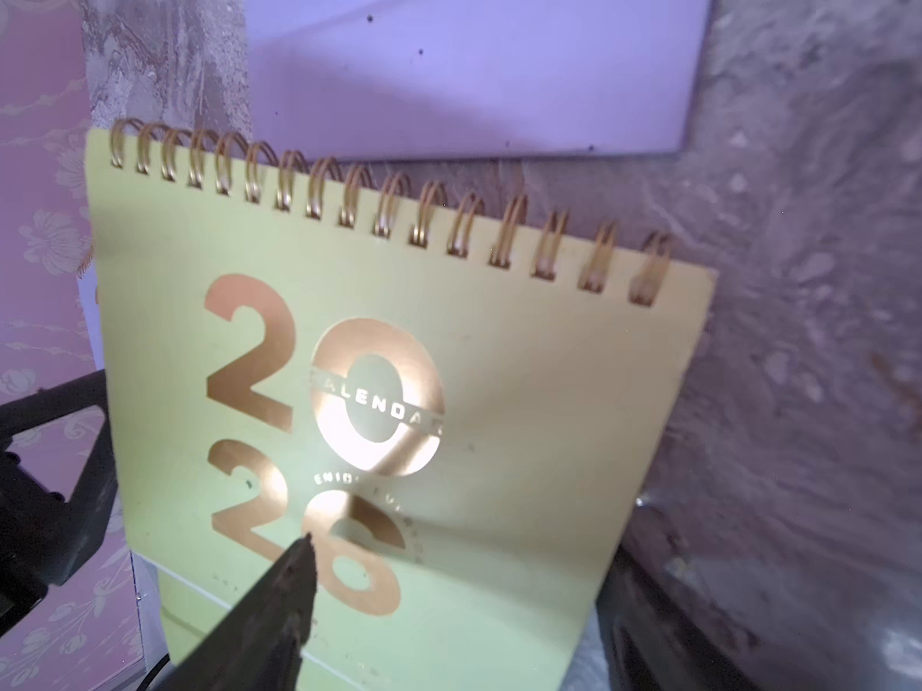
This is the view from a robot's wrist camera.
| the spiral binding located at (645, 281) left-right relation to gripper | Right. |
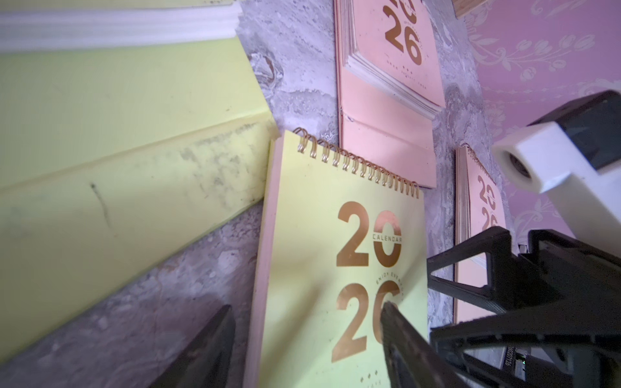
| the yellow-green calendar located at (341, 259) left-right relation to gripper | Right. |
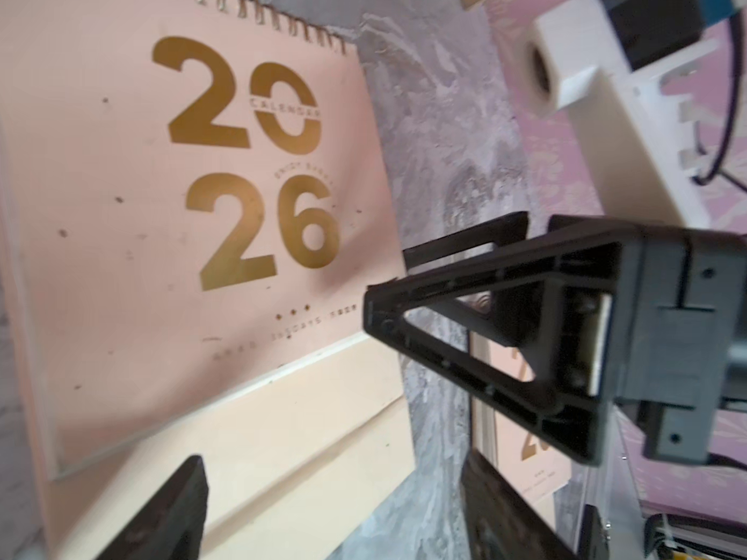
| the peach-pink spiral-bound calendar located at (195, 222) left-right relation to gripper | Left. |
